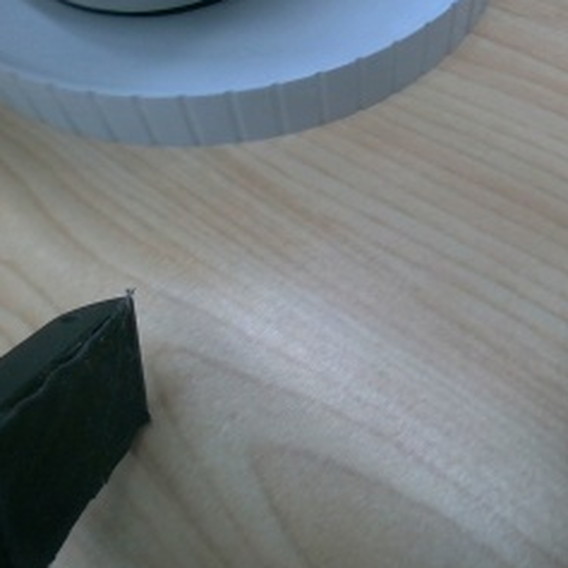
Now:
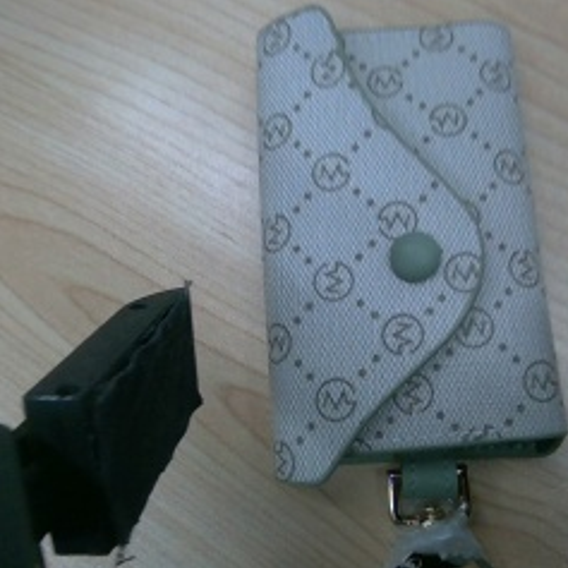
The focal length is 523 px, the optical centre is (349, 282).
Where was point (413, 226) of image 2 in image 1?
out of view
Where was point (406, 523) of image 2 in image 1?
out of view
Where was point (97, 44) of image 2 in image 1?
[462, 229]
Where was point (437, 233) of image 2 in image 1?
out of view
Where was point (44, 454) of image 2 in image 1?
on the gripper
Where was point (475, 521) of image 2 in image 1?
out of view
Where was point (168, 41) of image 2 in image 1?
[562, 241]
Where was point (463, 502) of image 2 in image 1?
out of view
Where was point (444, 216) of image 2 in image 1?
out of view
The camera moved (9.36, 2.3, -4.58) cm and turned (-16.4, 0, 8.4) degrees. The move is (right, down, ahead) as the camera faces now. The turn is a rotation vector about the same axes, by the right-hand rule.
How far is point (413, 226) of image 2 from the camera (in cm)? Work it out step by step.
In image 1: out of view, so can't triangulate
Estimated depth ≈ 11.1 cm
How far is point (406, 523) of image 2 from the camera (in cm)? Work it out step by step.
In image 1: out of view, so can't triangulate
Estimated depth ≈ 11.6 cm
